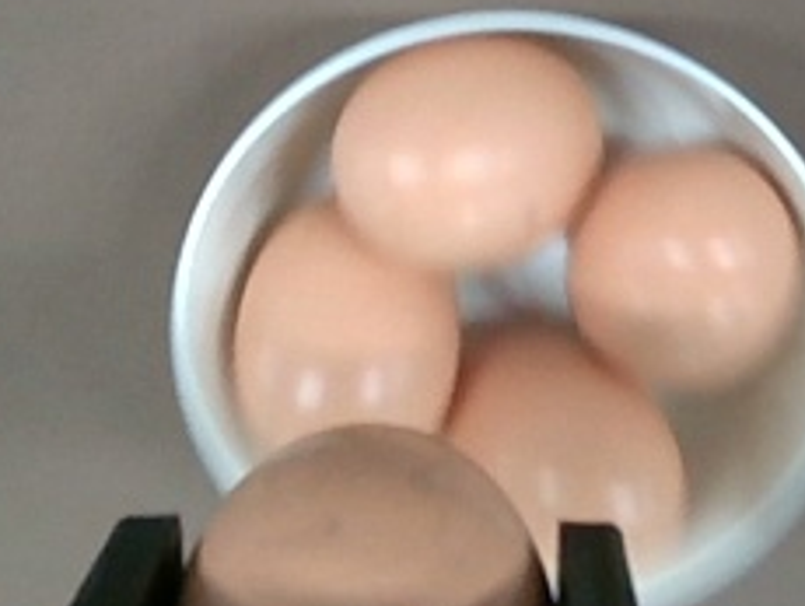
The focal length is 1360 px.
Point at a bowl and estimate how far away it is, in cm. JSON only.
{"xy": [761, 446], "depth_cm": 25.1}
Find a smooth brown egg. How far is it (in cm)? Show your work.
Location: (351, 334)
Endpoints: (233, 335), (455, 306)
Apparent size = √((455 - 233)² + (335 - 306)²) = 224 px
Actual size ≈ 4.2 cm
Depth = focal length × actual size / apparent size = 1360 × 4.2 / 224 = 25.5 cm
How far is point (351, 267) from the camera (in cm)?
24.6
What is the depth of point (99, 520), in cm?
31.0
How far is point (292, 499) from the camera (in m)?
0.144
